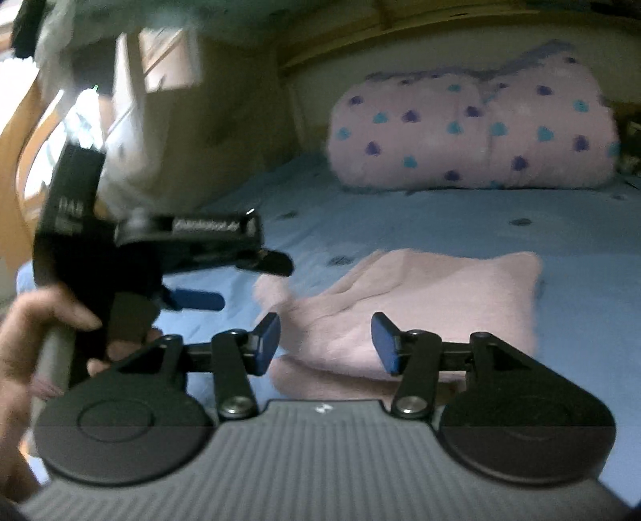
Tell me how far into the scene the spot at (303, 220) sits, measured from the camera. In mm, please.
766 millimetres.

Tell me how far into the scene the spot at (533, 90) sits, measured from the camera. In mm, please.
525 millimetres.

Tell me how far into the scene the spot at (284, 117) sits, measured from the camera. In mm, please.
1470 millimetres.

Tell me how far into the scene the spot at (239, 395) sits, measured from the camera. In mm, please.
61 millimetres.

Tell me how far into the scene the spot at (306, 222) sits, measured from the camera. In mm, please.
741 millimetres.

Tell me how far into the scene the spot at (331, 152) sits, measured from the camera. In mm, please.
869 millimetres.

